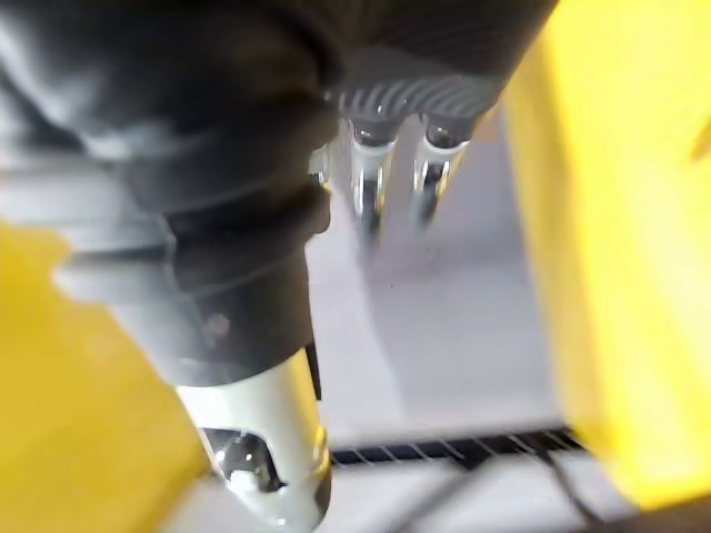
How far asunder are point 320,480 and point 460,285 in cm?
69.1

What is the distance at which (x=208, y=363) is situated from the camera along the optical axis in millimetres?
72

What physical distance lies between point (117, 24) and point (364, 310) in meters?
0.795

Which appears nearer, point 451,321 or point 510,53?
point 510,53

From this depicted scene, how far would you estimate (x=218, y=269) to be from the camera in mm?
62

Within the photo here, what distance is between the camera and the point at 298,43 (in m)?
0.054

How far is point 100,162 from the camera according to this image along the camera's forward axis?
0.050 metres

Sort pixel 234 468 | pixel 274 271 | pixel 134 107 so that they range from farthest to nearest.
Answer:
pixel 234 468 → pixel 274 271 → pixel 134 107

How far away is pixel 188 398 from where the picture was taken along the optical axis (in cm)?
8.0

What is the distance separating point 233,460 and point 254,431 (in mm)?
12

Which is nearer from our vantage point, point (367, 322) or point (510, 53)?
point (510, 53)

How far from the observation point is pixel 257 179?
0.058 metres

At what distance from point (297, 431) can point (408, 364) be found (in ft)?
2.485

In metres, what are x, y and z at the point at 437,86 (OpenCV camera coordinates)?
(0.023, -0.048, 0.084)

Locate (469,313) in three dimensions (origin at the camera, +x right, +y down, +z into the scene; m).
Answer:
(0.282, 0.077, 0.761)

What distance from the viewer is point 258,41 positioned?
5.0 centimetres

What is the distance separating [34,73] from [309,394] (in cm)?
9.0

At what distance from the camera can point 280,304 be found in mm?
73

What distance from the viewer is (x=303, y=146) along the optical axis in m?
0.062

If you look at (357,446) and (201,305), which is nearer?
(201,305)

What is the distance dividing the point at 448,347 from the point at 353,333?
227 millimetres

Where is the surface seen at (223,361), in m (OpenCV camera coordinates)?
(-0.027, 0.018, 0.075)

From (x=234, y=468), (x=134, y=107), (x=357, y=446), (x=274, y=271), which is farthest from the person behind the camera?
(x=357, y=446)
